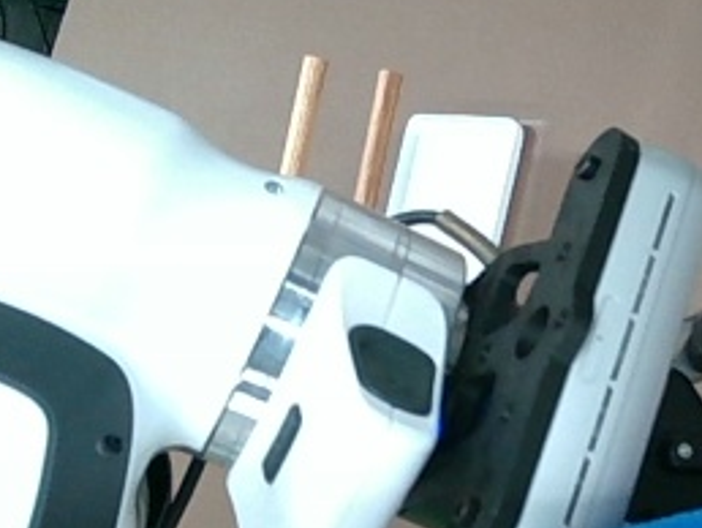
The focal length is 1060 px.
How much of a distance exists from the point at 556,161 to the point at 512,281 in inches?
16.76

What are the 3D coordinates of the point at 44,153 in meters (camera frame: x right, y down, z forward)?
(-0.073, -0.026, 0.271)

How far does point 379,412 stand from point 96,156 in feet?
0.32

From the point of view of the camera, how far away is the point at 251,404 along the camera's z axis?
0.27 m

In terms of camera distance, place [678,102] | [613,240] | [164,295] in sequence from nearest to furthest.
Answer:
[613,240]
[164,295]
[678,102]

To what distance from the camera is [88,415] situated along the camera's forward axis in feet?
0.86

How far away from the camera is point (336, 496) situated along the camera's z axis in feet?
0.81

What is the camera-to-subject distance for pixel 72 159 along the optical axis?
0.27 m

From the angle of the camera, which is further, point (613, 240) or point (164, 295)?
point (164, 295)

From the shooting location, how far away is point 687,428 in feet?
0.87

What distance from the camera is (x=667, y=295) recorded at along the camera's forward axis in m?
0.25

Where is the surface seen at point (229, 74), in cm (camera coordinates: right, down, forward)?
(-10.4, -16.6, 97.8)

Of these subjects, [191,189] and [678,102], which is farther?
[678,102]

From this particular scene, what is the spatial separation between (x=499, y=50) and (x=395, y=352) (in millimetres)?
534

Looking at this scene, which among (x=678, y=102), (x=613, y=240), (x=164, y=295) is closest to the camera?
(x=613, y=240)

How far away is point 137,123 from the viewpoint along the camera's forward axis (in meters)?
0.28

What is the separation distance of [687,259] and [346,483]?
0.325 ft

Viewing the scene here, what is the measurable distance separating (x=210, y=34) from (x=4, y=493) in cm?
80.4

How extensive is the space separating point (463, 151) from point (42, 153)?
0.50m

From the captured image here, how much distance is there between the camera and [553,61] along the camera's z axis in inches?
28.09

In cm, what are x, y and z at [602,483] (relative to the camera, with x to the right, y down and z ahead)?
(5.9, 5.1, 23.7)

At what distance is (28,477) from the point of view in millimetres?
254
